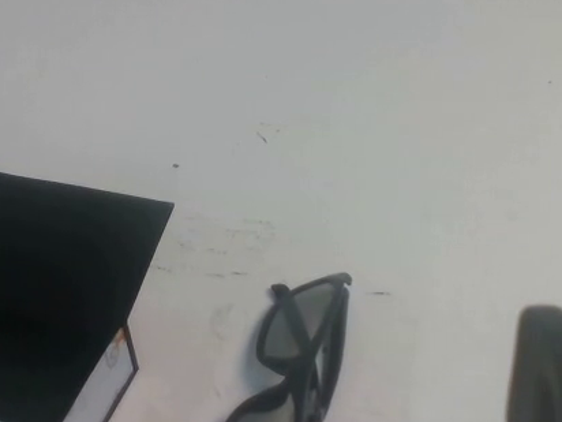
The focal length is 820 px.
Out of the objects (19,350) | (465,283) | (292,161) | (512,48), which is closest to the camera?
(19,350)

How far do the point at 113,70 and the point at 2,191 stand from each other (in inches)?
8.32

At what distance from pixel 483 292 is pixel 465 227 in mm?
52

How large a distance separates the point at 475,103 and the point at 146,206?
266mm

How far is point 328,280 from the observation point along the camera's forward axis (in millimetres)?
442

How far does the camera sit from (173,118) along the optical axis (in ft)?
1.878

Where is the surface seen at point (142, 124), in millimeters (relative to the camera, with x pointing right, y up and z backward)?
(-96, 60, -567)

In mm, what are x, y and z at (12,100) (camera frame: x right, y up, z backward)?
(-195, 81, -594)

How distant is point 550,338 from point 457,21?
0.584m

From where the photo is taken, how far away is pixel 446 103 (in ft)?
1.885

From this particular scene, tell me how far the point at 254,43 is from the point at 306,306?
0.934ft

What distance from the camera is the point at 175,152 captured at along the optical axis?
1.782ft

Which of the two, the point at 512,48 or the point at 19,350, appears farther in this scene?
the point at 512,48

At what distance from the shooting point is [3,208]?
1.407ft

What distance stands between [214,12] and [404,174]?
0.833ft

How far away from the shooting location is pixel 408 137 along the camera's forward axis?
1.792 ft

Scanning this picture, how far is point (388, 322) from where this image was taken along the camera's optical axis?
429 millimetres

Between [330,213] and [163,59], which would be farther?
[163,59]

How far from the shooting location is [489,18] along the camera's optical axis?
25.89 inches

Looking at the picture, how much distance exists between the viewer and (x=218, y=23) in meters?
0.668

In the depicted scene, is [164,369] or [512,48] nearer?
[164,369]

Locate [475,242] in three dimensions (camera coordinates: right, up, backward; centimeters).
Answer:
(11.1, -1.8, -47.2)

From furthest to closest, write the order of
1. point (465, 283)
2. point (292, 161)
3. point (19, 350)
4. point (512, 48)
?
point (512, 48)
point (292, 161)
point (465, 283)
point (19, 350)
